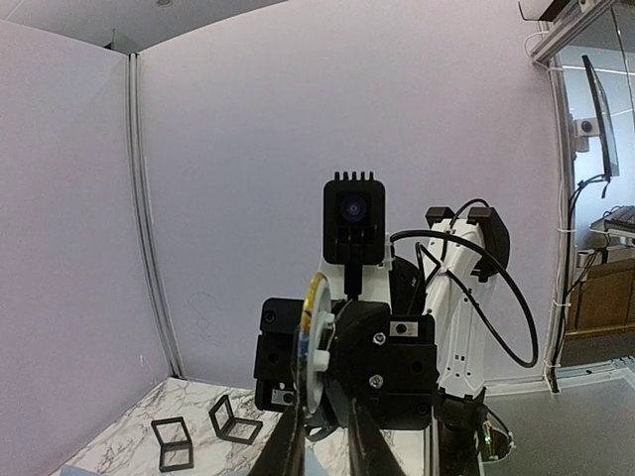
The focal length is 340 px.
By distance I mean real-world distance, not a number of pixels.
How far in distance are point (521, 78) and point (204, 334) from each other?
992 millimetres

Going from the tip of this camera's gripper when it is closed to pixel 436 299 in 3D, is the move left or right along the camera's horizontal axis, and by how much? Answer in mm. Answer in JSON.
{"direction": "right", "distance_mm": 114}

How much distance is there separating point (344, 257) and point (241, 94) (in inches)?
25.91

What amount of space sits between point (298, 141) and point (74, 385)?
0.749 m

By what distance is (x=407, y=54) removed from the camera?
0.595 metres

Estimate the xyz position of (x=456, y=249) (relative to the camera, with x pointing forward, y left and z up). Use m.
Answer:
(0.365, -0.153, -0.005)

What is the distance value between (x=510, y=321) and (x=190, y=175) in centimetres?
82.8

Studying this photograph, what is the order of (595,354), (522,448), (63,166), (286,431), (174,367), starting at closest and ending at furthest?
(286,431) → (522,448) → (63,166) → (174,367) → (595,354)

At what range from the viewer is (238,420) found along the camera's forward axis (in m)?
0.652

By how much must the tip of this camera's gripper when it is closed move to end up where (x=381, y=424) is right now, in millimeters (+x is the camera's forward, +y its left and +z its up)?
(61, -29, -40)

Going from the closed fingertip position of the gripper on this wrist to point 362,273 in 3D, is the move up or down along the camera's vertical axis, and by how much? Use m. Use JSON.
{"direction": "up", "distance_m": 0.036}

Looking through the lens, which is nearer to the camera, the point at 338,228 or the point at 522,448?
the point at 338,228

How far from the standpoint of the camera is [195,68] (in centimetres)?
72.3

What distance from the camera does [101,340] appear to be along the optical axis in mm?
666

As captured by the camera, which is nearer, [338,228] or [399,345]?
[399,345]

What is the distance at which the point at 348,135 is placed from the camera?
664 mm

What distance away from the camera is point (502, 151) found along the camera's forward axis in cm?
58.7

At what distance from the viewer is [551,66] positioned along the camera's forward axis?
501 mm

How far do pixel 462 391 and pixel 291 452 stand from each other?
470mm

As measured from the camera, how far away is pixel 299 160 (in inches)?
27.70

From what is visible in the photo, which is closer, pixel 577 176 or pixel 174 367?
pixel 577 176

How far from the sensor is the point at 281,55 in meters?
0.663

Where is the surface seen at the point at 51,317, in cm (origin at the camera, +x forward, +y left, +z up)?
(53.6, 57.8, -15.5)

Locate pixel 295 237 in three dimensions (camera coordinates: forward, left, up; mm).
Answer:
(741, 63, 16)

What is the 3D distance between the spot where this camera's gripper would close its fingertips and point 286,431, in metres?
0.021

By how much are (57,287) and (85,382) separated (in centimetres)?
23.1

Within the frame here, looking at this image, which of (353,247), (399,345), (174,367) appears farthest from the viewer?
(174,367)
